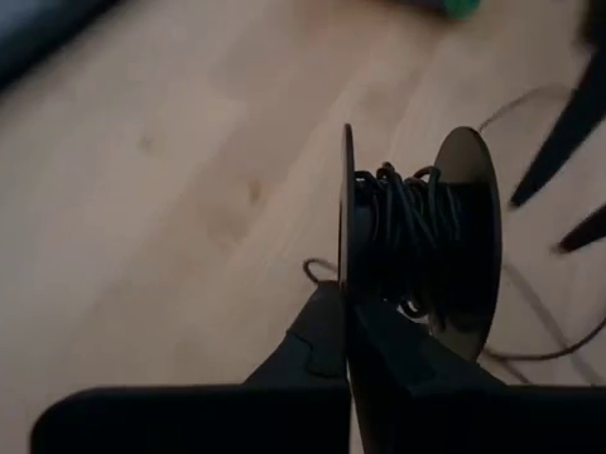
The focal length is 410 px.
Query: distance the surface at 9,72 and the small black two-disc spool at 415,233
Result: About 265 mm
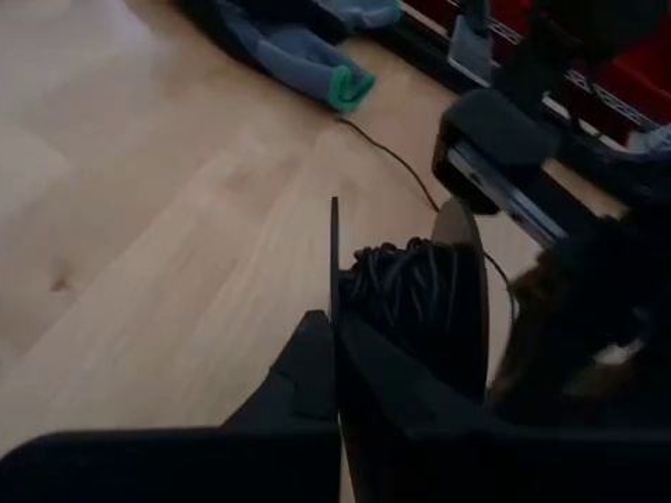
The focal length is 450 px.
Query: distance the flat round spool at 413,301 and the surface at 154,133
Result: About 185 mm
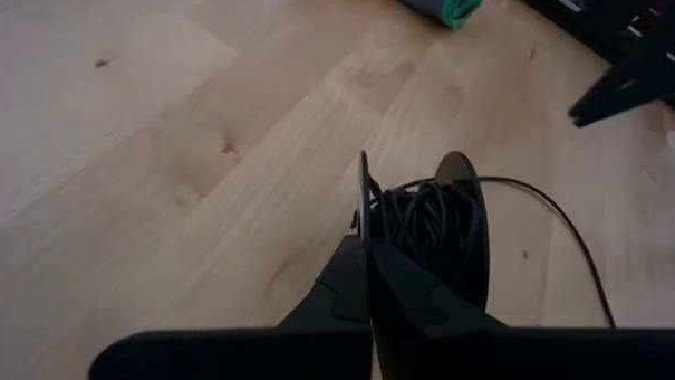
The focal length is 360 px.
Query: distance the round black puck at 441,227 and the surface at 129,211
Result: About 119 mm
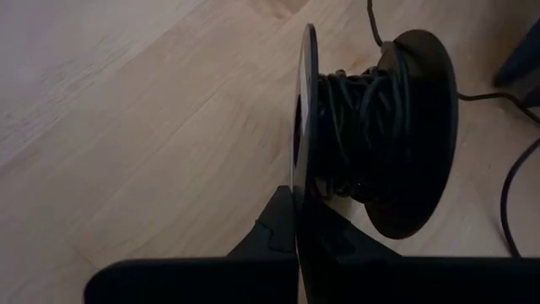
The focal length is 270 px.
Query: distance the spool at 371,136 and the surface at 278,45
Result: About 86 mm
